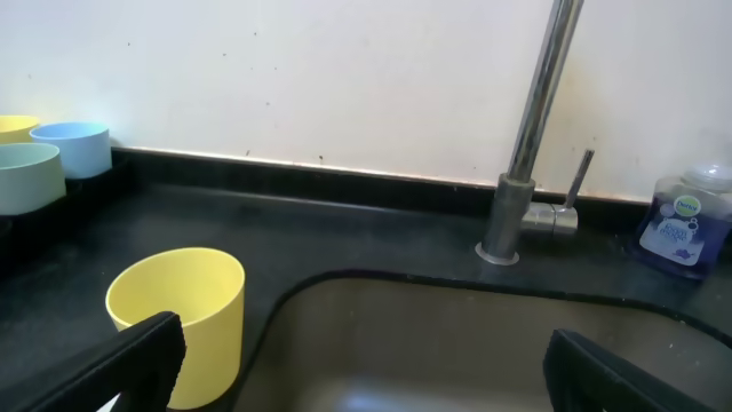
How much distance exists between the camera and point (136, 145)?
509 millimetres

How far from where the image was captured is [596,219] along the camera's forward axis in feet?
1.551

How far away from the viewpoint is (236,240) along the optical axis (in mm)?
412

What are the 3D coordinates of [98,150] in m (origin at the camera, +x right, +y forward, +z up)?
(-0.318, 0.446, 0.071)

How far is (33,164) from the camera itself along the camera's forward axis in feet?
1.159

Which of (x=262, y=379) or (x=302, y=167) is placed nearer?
(x=262, y=379)

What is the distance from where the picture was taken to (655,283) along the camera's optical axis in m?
0.389

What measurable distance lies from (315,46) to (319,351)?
1.073ft

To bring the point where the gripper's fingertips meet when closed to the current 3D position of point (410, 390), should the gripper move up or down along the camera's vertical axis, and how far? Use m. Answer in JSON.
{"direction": "down", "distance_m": 0.108}

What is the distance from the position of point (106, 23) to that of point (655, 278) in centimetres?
68.4

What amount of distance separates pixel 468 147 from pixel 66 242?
0.461 m

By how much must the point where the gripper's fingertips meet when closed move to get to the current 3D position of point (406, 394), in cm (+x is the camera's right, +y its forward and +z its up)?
(3.2, 18.4, -10.9)

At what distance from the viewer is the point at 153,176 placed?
51.0cm

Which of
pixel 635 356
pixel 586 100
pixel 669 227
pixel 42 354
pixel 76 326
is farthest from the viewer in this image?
pixel 586 100

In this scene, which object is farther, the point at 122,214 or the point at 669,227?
the point at 122,214

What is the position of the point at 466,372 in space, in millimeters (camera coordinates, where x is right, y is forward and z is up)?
(83, 303, -132)

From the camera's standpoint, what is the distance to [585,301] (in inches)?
14.39

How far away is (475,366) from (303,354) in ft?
0.463

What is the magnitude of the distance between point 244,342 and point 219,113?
12.10 inches

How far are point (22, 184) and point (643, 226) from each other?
0.648 meters

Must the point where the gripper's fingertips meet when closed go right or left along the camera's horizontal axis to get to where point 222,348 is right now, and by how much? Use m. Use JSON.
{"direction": "left", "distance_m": 0.086}

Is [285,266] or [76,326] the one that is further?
[285,266]

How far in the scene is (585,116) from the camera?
1.416 ft

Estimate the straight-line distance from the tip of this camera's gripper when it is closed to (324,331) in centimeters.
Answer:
23.3

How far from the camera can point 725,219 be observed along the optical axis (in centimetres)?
36.5

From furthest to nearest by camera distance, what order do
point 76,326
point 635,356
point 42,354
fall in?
point 635,356
point 76,326
point 42,354

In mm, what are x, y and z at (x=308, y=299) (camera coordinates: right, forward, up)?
(-51, 340, -81)
